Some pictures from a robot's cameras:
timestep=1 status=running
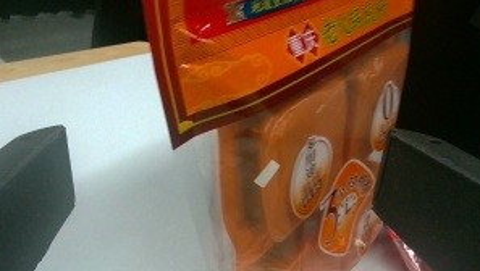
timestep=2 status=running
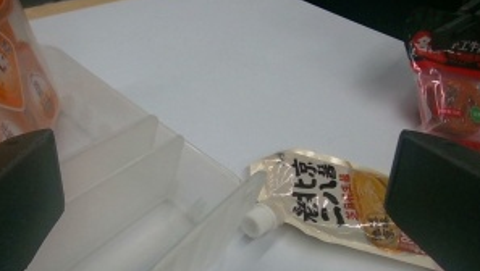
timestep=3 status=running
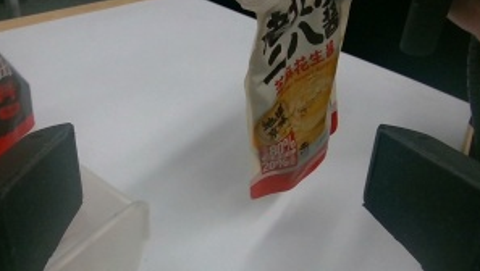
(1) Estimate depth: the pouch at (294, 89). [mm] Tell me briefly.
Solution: 203 millimetres, roughly.
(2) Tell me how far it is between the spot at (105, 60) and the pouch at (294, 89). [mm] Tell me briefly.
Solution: It's about 284 millimetres.
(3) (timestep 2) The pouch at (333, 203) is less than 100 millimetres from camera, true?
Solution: no
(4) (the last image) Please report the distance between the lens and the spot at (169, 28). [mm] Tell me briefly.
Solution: About 521 millimetres from the camera.
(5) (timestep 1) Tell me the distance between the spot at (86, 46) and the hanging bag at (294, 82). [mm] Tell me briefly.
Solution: About 2145 millimetres, straight-line.
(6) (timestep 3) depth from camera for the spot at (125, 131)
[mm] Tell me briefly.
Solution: Roughly 310 millimetres.
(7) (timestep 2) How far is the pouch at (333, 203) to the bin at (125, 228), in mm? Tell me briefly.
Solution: My estimate is 152 millimetres.
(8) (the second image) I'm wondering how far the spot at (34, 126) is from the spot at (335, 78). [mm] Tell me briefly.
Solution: About 344 millimetres, straight-line.
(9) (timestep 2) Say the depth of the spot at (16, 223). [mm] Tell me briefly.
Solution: 69 millimetres or so.
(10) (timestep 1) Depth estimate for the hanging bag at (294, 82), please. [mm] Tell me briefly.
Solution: Roughly 138 millimetres.
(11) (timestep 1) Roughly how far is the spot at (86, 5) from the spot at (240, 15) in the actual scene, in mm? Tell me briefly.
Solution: The distance is about 2624 millimetres.
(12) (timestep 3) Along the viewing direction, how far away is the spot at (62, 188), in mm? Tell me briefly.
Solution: It's 84 millimetres away.
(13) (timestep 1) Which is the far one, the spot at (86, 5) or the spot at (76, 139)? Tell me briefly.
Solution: The spot at (86, 5) is more distant.
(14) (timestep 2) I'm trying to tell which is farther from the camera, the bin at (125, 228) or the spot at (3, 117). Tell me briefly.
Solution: The bin at (125, 228) is the farther one.
